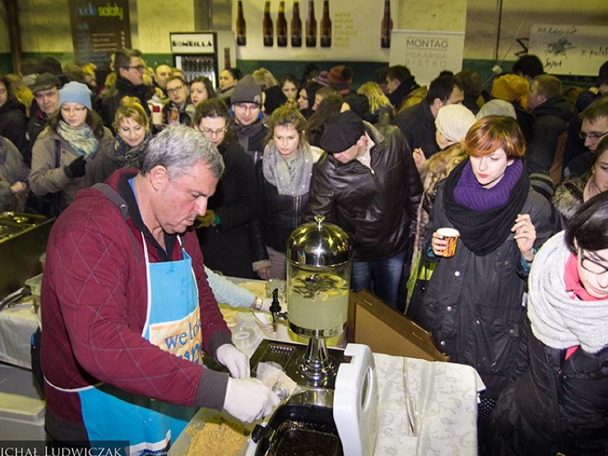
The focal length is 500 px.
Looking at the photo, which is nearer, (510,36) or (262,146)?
(262,146)

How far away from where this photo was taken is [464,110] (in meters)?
3.04

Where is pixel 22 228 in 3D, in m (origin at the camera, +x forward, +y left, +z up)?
(2.72, 1.50, 0.00)

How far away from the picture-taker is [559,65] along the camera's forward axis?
6856 millimetres

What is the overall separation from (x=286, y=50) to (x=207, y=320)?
275 inches

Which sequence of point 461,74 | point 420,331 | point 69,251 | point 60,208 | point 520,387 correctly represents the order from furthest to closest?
point 461,74, point 60,208, point 420,331, point 520,387, point 69,251

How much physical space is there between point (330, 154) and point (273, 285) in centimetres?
88

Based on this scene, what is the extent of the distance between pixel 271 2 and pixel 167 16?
5.92ft

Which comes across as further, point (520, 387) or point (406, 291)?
point (406, 291)

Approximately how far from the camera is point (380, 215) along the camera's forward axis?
2963 mm

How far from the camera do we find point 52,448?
172 centimetres

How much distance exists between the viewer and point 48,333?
1.55 metres

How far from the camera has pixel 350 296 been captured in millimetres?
2129

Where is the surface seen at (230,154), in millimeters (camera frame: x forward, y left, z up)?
(3208, 469, 470)

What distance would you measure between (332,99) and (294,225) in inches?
34.5

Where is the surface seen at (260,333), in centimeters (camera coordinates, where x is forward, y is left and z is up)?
(224, 19, -47)

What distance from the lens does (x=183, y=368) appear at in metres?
1.36

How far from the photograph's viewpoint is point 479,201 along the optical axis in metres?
2.14

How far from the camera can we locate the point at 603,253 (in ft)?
4.33

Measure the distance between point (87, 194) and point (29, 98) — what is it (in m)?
4.56

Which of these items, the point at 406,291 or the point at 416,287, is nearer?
the point at 416,287

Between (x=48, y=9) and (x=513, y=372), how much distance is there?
1047 cm

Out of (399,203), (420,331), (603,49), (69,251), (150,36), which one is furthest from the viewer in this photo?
(150,36)
